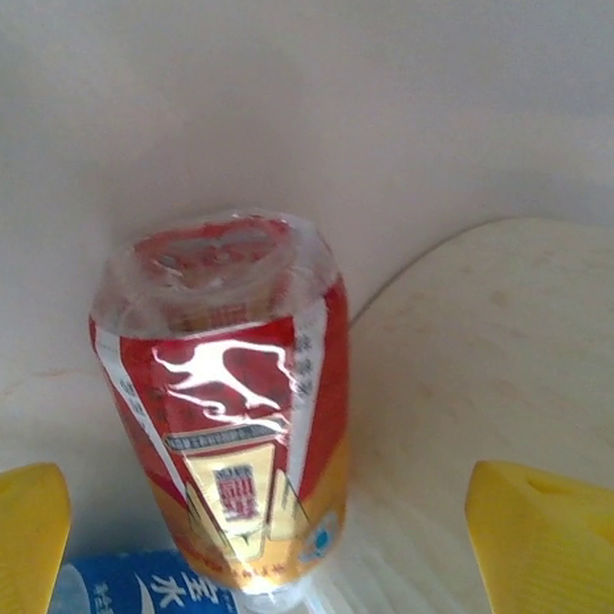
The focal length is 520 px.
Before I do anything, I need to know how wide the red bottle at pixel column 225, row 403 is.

approximately 5.5 centimetres

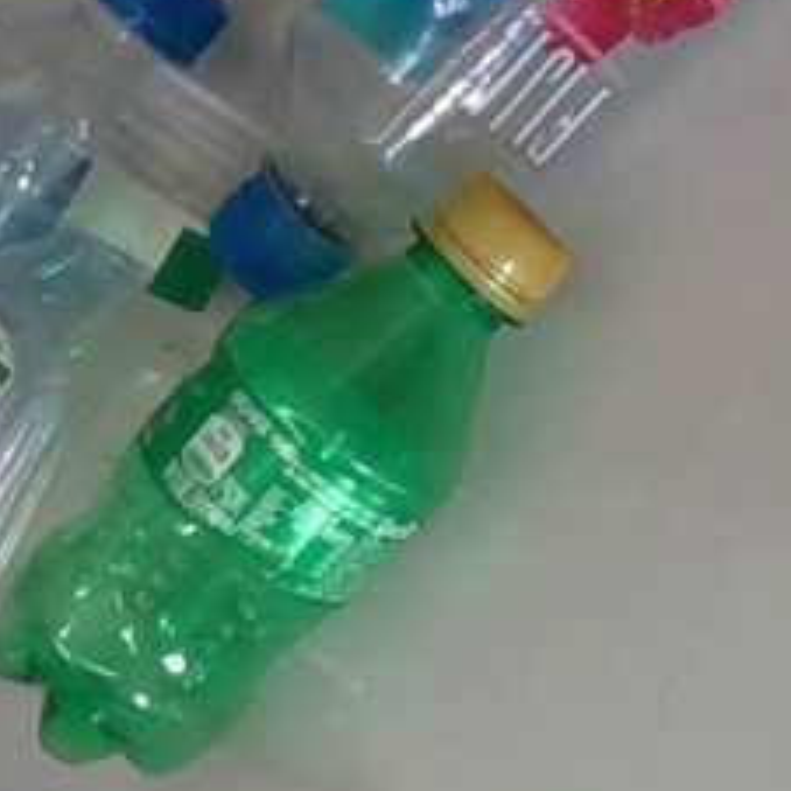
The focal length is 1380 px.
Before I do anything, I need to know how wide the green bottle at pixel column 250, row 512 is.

approximately 5.5 centimetres

